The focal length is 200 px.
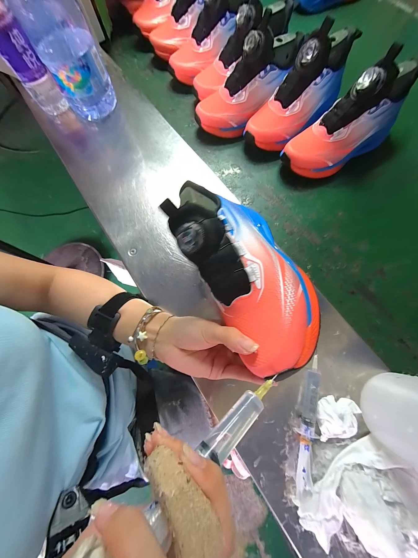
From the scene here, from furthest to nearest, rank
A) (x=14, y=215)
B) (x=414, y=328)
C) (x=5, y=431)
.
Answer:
1. (x=14, y=215)
2. (x=414, y=328)
3. (x=5, y=431)

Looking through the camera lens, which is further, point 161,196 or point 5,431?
point 161,196

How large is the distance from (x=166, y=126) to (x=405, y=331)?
1.950 ft

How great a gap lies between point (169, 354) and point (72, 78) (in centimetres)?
51.4

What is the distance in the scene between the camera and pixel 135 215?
0.366 metres

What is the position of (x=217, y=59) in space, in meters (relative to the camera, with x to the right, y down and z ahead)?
(0.020, -0.488, 0.436)

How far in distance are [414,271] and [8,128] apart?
221.0cm

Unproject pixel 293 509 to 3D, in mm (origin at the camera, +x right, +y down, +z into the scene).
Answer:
(103, 280, 238)

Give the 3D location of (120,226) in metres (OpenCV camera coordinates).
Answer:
(-0.164, -0.098, 0.363)

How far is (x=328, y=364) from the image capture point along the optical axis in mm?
279

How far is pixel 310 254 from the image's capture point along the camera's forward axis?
1.171ft

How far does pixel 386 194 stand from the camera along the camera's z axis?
15.10 inches

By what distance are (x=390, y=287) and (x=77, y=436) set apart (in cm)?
49.9

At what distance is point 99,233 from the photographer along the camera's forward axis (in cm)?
117.4

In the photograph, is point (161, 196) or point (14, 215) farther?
point (14, 215)

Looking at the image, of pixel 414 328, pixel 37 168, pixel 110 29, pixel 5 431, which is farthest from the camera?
pixel 37 168

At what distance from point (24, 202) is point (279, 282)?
1.635 meters

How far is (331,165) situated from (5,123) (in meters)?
2.037

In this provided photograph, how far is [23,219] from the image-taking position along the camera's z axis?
1.089m

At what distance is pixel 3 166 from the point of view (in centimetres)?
114.6

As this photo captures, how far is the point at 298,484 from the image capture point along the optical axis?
23.9 centimetres

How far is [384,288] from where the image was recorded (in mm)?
332

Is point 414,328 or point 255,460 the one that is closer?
point 255,460
